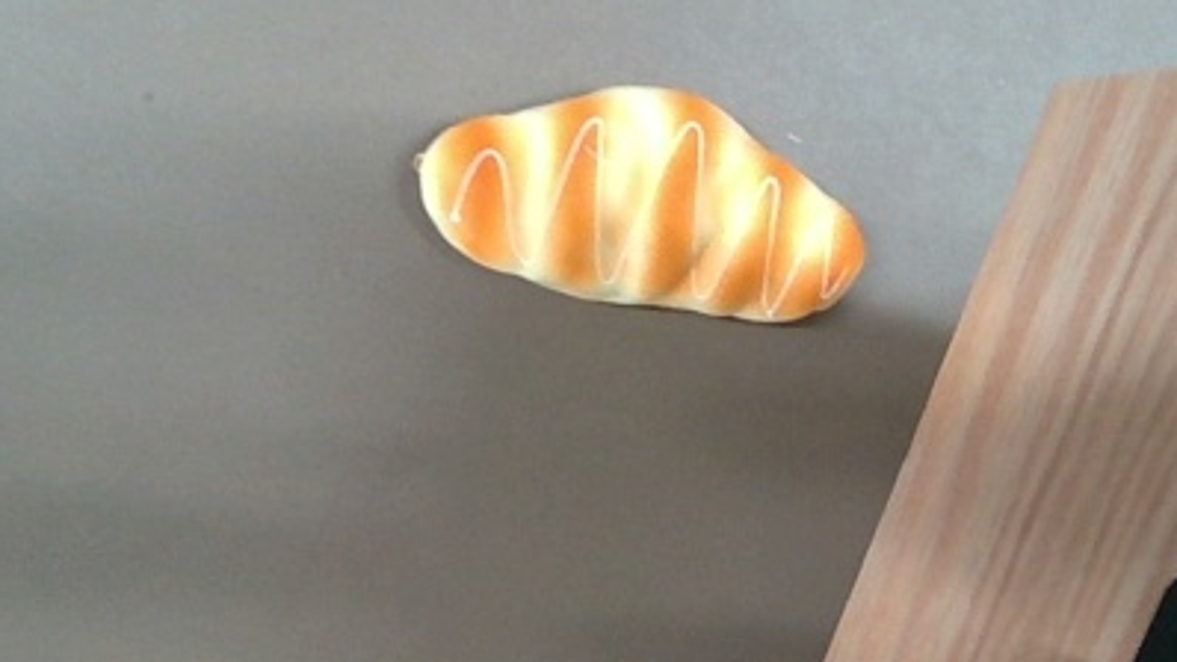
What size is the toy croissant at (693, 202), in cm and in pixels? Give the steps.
Actual span ≈ 13.2 cm
Endpoints: (419, 167), (859, 224)
Apparent span = √((859 - 419)² + (224 - 167)²) = 444 px
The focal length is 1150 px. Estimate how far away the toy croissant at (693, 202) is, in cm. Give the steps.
Depth = focal length × actual span / apparent span = 1150 × 13.2 / 444 = 34.2 cm
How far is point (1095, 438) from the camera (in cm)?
15.3
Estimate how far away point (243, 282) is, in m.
0.349
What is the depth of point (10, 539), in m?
0.361
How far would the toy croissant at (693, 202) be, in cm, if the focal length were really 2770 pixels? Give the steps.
Depth = focal length × actual span / apparent span = 2770 × 13.2 / 444 = 82.4 cm
